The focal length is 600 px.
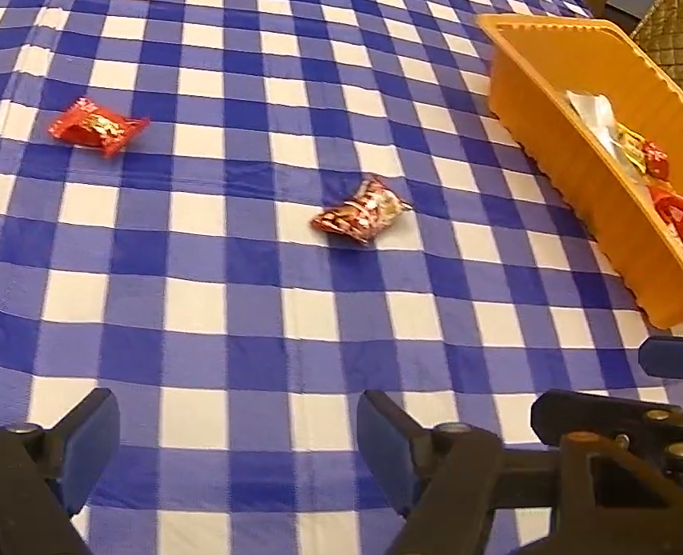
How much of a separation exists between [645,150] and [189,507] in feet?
1.523

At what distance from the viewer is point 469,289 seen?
13.16 inches

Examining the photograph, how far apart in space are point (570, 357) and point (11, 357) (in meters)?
0.297

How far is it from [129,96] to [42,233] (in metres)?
0.116

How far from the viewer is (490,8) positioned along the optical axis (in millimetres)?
564

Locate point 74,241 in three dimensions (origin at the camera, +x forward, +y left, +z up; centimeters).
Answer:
(27.1, 13.0, 1.7)

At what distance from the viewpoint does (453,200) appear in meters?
0.372

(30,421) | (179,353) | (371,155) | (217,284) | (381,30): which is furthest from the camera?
(381,30)

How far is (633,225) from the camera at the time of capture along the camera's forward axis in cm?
35.6

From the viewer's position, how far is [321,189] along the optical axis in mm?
339

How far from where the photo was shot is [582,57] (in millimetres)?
495

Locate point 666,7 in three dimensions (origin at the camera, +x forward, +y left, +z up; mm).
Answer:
(920, -634, 486)

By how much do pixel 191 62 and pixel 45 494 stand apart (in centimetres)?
35.2

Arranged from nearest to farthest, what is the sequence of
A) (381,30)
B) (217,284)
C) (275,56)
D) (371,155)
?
(217,284) → (371,155) → (275,56) → (381,30)

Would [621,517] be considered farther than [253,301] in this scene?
No

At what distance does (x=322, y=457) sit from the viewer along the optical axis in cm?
25.4

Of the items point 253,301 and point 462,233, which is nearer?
point 253,301

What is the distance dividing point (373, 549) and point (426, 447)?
0.523ft

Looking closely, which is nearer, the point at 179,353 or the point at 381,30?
the point at 179,353

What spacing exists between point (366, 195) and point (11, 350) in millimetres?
199

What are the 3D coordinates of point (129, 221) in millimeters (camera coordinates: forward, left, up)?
(288, 106, 29)

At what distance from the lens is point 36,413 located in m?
0.221

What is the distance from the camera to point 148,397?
243 mm
